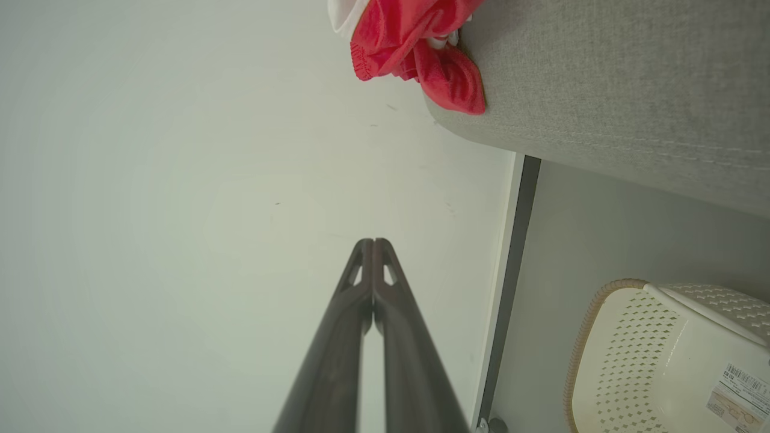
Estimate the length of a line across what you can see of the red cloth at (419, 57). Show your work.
Physical span ≈ 9.8 cm
Endpoints: (352, 57), (467, 57)
Apparent span = 467 − 352 = 115 px
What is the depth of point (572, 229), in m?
0.585
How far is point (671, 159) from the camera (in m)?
0.136
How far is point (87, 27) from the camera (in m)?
0.438
